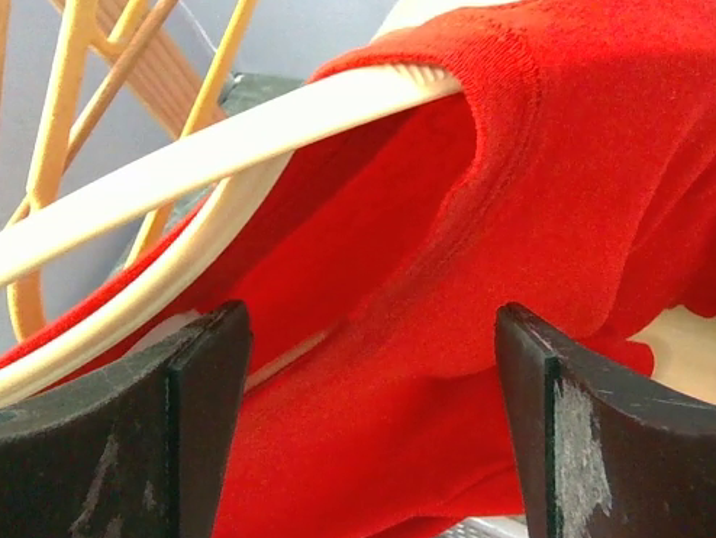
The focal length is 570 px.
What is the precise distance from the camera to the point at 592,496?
0.081 metres

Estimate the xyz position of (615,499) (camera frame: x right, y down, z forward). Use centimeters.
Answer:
(3.3, 3.0, 7.3)

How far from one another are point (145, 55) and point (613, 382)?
0.405 metres

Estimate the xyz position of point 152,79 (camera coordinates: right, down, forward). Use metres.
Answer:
(-0.149, -0.138, 0.417)

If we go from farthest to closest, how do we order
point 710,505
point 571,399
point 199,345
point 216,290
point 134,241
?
point 134,241 → point 216,290 → point 199,345 → point 571,399 → point 710,505

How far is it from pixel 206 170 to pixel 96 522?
0.057m

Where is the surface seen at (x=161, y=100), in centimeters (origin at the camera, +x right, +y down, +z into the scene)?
(-14.6, -12.6, 42.8)

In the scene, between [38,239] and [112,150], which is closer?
[38,239]

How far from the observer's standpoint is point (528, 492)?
0.385ft

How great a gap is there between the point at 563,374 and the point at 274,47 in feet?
2.648

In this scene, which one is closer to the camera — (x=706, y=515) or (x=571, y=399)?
(x=706, y=515)

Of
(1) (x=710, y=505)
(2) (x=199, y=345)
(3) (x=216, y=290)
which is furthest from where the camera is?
(3) (x=216, y=290)

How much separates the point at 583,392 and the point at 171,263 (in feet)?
0.274

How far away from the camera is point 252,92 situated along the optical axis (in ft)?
2.834

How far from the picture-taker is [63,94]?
0.315 metres

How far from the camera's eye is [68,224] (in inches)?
3.94

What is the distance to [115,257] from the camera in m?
0.809

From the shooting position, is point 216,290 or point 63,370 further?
point 216,290

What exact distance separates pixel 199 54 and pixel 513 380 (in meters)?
0.850

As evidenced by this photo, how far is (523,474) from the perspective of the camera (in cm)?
12.0

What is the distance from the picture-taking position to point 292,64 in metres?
0.832

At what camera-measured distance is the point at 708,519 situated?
0.055 meters

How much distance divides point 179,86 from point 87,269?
440 millimetres
